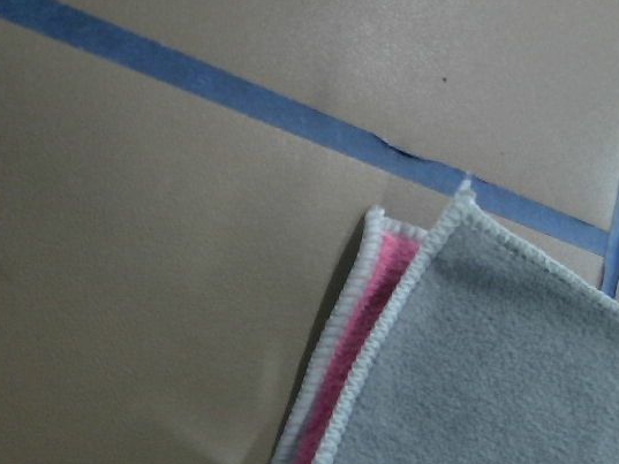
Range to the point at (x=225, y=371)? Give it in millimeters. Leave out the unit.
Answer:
154
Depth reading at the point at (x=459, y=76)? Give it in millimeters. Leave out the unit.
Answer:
190
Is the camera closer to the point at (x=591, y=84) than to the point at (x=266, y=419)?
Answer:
No.
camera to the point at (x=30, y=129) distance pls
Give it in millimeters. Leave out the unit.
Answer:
140
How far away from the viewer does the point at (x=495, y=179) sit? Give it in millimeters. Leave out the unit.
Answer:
193
